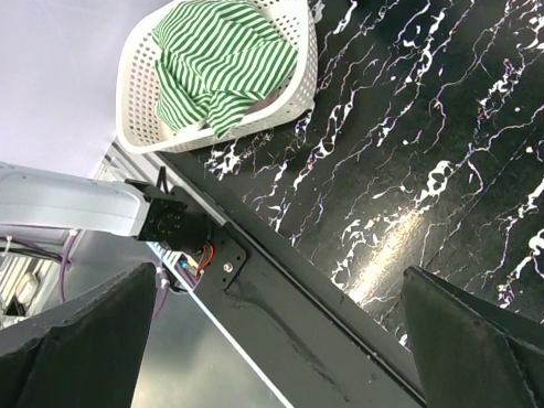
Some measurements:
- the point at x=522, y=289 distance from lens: 17.2 inches
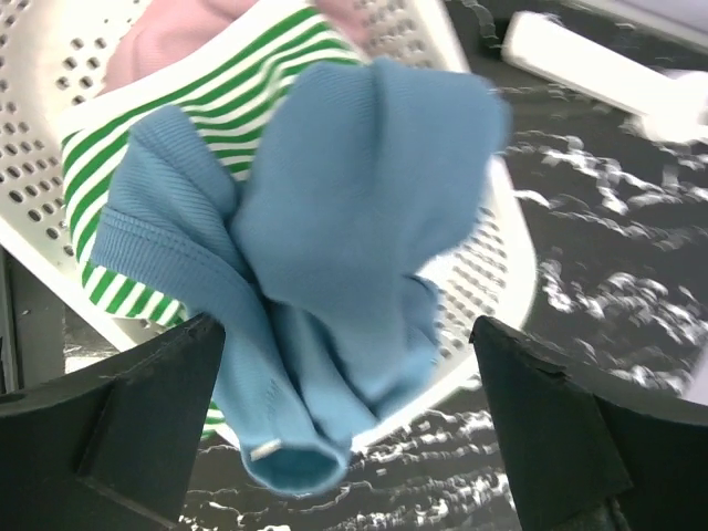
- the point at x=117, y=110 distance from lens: 8.0 inches
